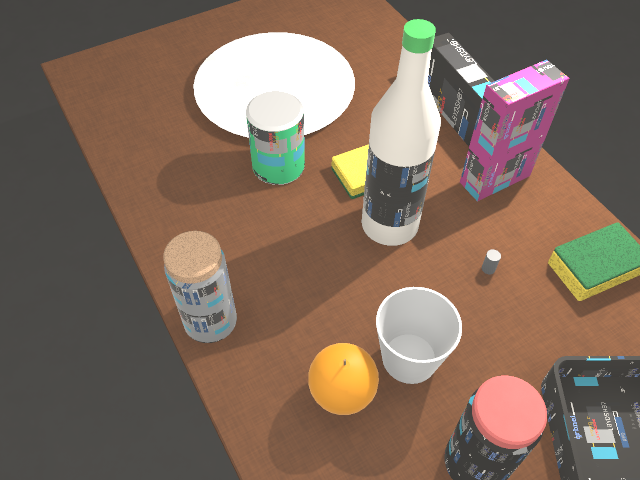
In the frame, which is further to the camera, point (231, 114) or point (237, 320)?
point (231, 114)

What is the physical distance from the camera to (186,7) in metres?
2.288

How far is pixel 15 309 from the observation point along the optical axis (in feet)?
5.120

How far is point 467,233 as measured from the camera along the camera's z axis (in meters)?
0.841

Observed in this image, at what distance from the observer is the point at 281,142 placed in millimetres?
818

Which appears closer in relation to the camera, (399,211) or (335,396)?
(335,396)

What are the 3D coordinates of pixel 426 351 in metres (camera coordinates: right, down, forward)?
(0.122, 0.128, 0.736)

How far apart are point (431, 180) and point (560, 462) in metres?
0.402

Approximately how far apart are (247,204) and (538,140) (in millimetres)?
393

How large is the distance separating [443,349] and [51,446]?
1.019m

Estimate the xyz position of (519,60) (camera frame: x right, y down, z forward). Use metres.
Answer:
(0.661, -0.595, 2.124)

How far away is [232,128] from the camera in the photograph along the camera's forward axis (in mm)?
933

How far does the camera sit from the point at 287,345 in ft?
2.442

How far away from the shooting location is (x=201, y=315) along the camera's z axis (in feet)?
2.253

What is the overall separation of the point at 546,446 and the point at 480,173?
34.6cm

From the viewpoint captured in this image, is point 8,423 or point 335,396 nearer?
point 335,396

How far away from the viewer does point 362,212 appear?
835 mm
